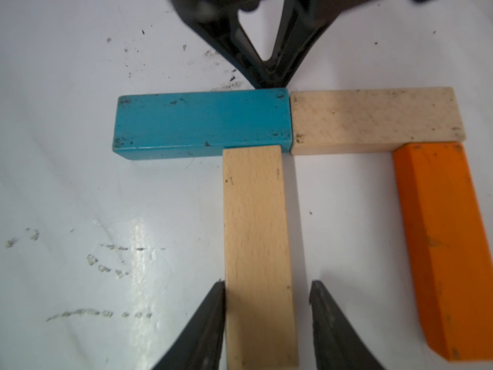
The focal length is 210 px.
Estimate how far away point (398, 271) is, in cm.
10.4
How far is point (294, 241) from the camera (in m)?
0.10
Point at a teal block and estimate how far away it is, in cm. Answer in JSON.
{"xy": [202, 123], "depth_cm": 10.4}
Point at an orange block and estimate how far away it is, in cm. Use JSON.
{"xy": [451, 250], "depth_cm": 9.3}
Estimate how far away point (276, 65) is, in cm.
10.9
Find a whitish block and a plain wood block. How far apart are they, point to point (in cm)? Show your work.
Whitish block: at (374, 120), depth ≈ 10.7 cm
Plain wood block: at (257, 250), depth ≈ 9.2 cm
Gap in the image plane ≈ 8.3 cm
Depth gap = 10.7 − 9.2 = 1.5 cm
Distance = √(gap in the image plane² + depth gap²) = √(8.3² + 1.5²) = 8.4 cm
